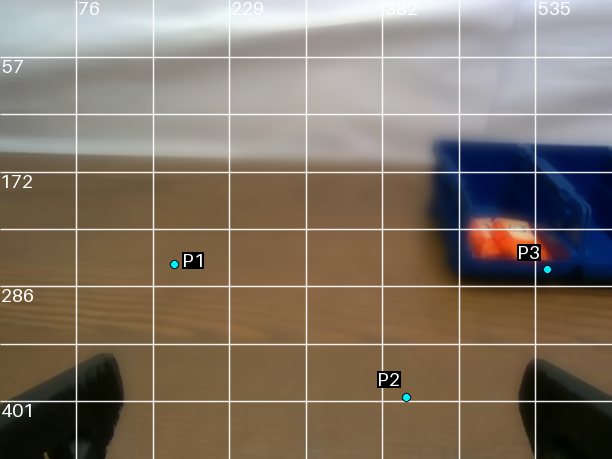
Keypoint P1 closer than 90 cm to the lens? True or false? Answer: true
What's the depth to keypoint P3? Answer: 35.2 cm
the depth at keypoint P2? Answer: 27.6 cm
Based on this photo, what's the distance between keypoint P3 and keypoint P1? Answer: 33.8 cm
